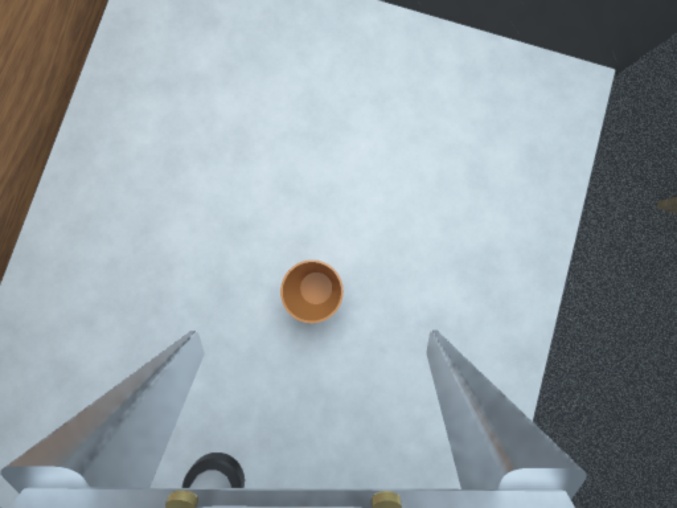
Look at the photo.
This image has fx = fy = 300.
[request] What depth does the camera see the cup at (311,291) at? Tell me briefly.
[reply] 49.0 centimetres, roughly.
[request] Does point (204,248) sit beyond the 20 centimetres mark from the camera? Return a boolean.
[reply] True
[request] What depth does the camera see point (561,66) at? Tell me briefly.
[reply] It's about 53.0 centimetres away.
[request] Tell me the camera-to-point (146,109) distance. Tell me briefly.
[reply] It's about 51.2 centimetres away.
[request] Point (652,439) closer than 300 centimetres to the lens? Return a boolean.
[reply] True
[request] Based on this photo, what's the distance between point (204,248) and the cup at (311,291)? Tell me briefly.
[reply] It's about 19.0 centimetres.
